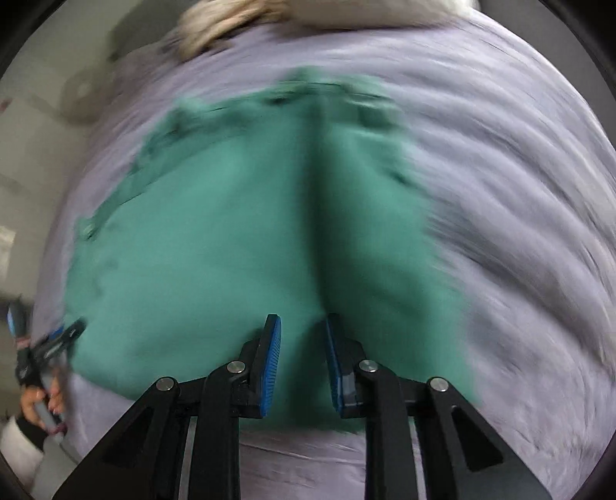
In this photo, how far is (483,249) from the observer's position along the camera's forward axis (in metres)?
0.11

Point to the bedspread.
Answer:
(520, 173)

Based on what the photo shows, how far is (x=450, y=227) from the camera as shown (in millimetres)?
118

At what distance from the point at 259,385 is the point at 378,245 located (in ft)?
0.29

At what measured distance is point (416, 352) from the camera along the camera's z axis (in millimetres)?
104

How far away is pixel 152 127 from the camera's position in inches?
13.12

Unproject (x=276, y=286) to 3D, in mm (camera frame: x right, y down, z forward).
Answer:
(-16, 15, 139)

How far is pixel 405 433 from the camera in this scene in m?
0.04

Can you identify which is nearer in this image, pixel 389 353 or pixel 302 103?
pixel 389 353

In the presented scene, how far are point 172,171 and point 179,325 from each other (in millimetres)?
157

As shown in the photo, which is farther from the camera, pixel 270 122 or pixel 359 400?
pixel 270 122

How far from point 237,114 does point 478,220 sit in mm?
221

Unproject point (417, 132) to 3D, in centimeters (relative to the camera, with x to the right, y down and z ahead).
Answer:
(8.5, -9.6, 14.1)

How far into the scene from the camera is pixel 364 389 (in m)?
0.07

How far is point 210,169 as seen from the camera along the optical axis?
0.18 metres

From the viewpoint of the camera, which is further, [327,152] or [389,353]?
[327,152]

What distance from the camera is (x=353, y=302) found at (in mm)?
122

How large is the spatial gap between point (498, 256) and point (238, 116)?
240 millimetres
